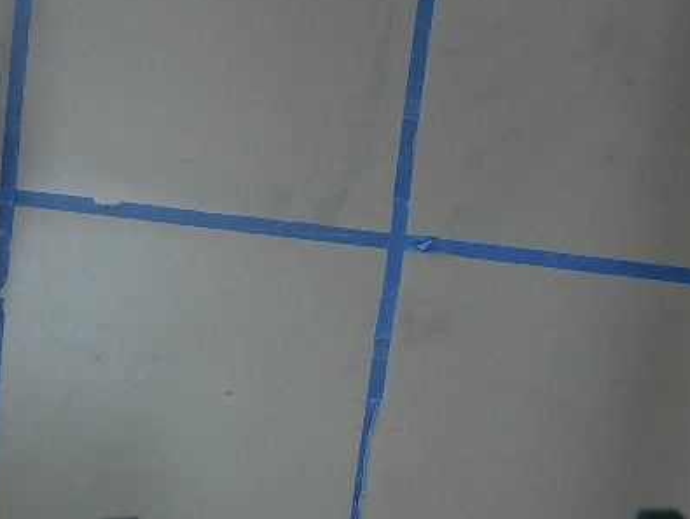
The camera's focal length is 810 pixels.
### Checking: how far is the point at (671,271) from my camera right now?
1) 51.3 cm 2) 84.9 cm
1

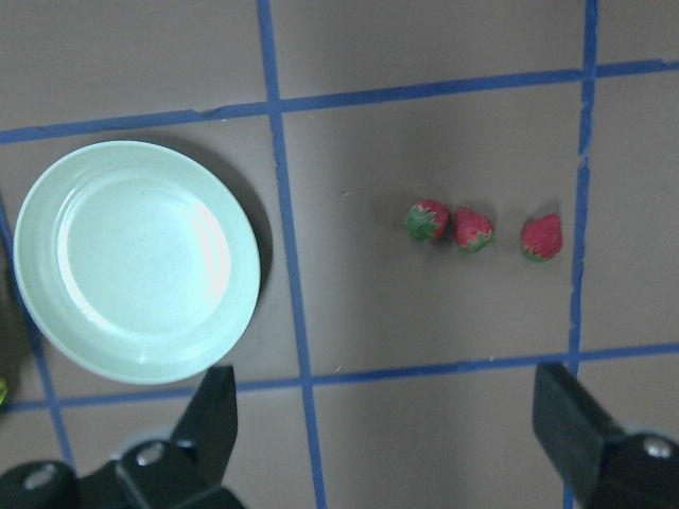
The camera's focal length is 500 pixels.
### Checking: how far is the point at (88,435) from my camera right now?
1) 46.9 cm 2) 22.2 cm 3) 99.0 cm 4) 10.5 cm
1

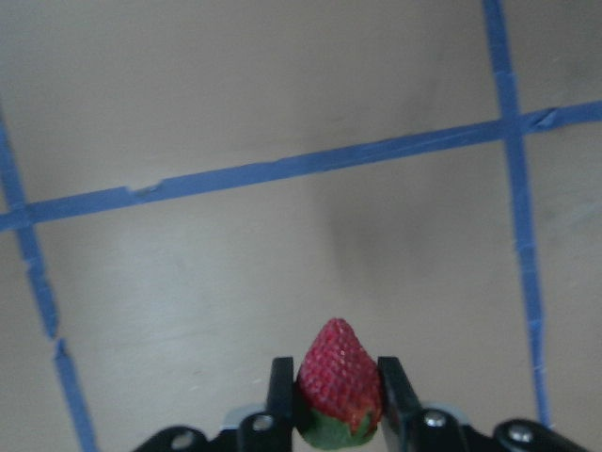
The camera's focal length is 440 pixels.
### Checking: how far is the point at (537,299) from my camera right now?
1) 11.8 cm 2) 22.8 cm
2

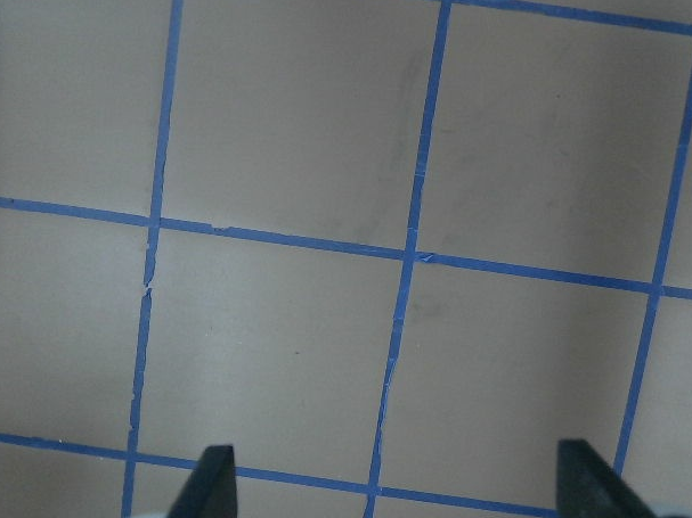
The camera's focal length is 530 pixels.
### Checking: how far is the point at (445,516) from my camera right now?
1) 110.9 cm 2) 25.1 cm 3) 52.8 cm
3

